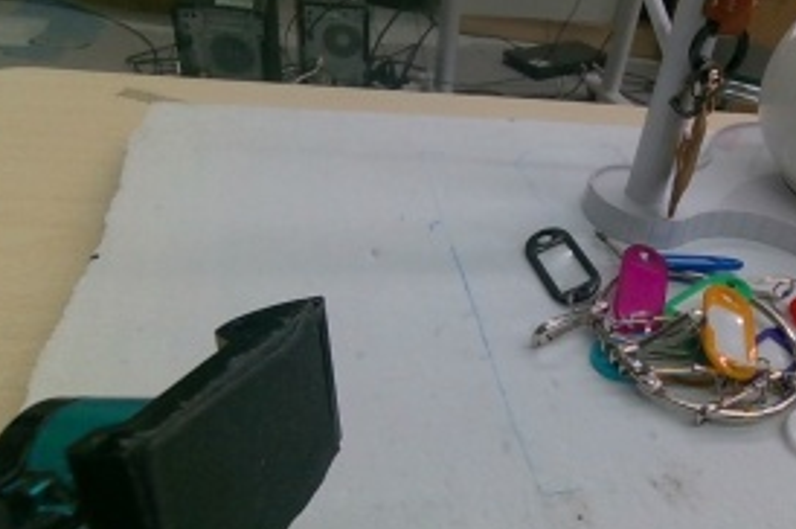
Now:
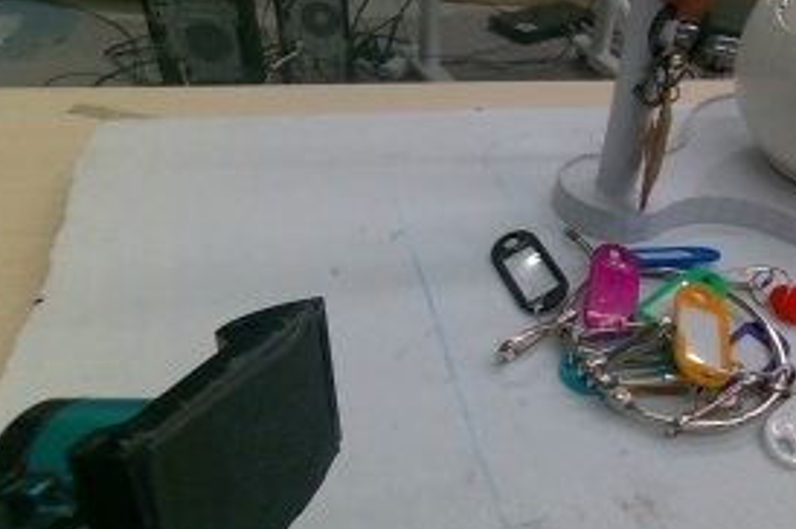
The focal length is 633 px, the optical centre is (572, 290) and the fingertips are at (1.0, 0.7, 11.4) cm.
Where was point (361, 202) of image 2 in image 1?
[401, 192]
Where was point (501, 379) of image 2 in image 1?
[535, 360]
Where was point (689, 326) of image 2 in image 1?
[718, 322]
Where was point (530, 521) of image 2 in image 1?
[564, 490]
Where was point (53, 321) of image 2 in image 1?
[109, 275]
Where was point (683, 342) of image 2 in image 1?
[711, 336]
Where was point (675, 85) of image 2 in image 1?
[710, 99]
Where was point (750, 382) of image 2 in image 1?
[775, 377]
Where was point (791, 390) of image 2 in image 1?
out of view
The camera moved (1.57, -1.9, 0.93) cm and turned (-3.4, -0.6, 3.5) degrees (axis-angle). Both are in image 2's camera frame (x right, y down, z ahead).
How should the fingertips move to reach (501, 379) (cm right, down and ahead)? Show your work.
In image 1: (535, 360)
Lens distortion: small
With the camera's turn undone = (535, 360) rotated by (3.4, 0.6, -3.5) degrees = (545, 324)
Shift in y = 324 - 379 = -55 px
Pixels from centre = 324 - 290 = 34 px
Depth = (focal length * move down - pixels from centre * move ahead) / shift = (633 * (-1.9) - 34 * 0.93) / (-55) = (-1202.7 - 31.62) / (-55) = -1234.32 / (-55) = 22.4 cm
Right of the camera = (x - centre x) * depth / focal length = (501 - 572) * 22.4 / 633 = -2.5 cm
Down from the camera = (y - centre y) * depth / focal length = (379 - 290) * 22.4 / 633 = 3.1 cm
Offset = (right, down, depth) - fingertips = (-2.5, 3.1, 22.4) - (1.0, 0.7, 11.4) = (-3.5, 2.4, 11.0) cm
Is that point where the fingertips would close? no
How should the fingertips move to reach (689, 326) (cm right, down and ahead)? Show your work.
In image 1: (718, 322)
Lens distortion: small
With the camera's turn undone = (718, 322) rotated by (3.4, 0.6, -3.5) degrees = (725, 275)
Shift in y = 275 - 326 = -51 px
Pixels from centre = 275 - 290 = -15 px
Depth = (focal length * move down - pixels from centre * move ahead) / shift = (633 * (-1.9) - (-15) * 0.93) / (-51) = (-1202.7 - (-13.95)) / (-51) = -1188.75 / (-51) = 23.3 cm
Right of the camera = (x - centre x) * depth / focal length = (689 - 572) * 23.3 / 633 = 4.3 cm
Down from the camera = (y - centre y) * depth / focal length = (326 - 290) * 23.3 / 633 = 1.3 cm
Offset = (right, down, depth) - fingertips = (4.3, 1.3, 23.3) - (1.0, 0.7, 11.4) = (3.3, 0.6, 11.9) cm
Is that point where the fingertips would close? no
